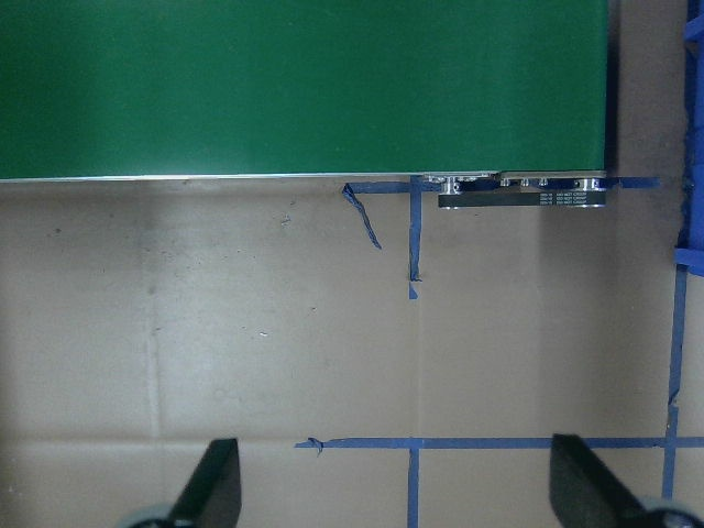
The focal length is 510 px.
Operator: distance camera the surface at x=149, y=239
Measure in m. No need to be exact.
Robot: 0.47 m
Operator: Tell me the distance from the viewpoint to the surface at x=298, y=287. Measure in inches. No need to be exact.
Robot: 18 in
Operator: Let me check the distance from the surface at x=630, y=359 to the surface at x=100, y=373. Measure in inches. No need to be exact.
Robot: 19 in
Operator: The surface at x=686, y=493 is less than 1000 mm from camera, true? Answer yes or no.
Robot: yes
